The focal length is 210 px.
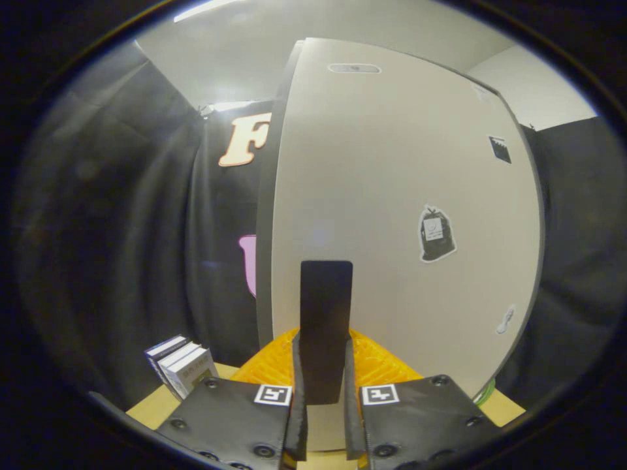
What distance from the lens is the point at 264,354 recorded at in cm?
9.5

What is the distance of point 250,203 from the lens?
2.163 feet

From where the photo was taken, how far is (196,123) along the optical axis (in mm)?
708

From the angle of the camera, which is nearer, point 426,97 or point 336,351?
point 336,351

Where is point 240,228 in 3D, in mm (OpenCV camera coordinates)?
(-236, -27, 661)

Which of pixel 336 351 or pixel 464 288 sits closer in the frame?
pixel 336 351

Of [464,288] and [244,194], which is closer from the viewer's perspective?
[464,288]

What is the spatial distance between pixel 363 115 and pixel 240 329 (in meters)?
0.743

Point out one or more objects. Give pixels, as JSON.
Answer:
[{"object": "black bag", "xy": [436, 234]}]

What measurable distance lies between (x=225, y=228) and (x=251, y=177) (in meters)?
0.211

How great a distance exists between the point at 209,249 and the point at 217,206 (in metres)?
0.171

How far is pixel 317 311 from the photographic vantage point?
0.111m

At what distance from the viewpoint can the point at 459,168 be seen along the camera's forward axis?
0.510 feet

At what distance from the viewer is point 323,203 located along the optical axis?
0.515 ft

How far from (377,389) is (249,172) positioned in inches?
28.53

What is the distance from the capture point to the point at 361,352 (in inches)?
3.81

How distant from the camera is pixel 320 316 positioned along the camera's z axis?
111 mm

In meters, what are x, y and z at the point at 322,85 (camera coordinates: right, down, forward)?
(0.005, -0.171, 0.164)
